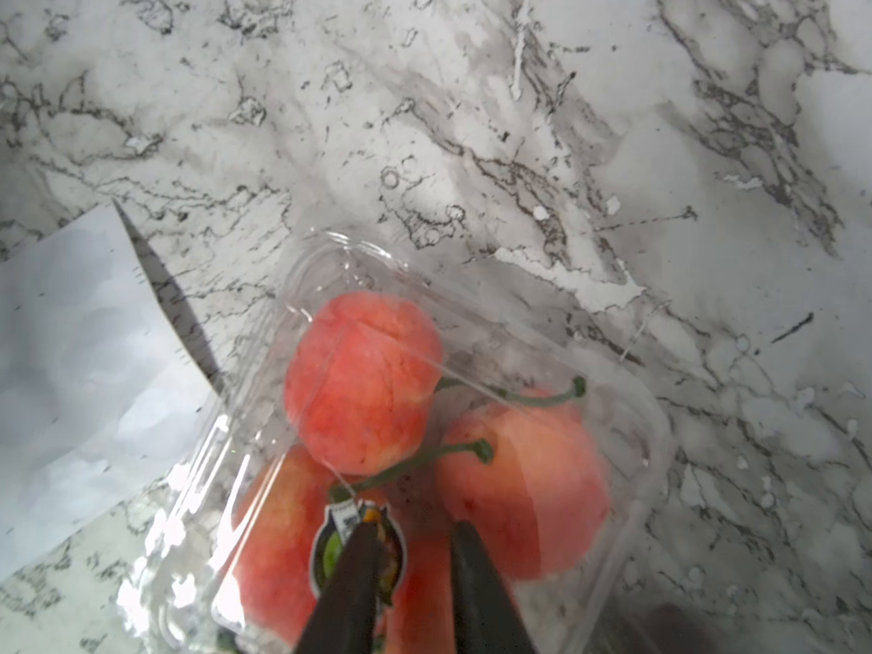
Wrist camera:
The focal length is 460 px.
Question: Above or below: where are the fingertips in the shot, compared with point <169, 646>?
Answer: above

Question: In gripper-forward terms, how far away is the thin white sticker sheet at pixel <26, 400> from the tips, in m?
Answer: 0.044 meters

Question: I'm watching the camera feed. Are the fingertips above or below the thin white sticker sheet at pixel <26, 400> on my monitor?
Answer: below

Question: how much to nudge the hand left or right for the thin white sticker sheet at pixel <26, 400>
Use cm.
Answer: 11.6 centimeters left

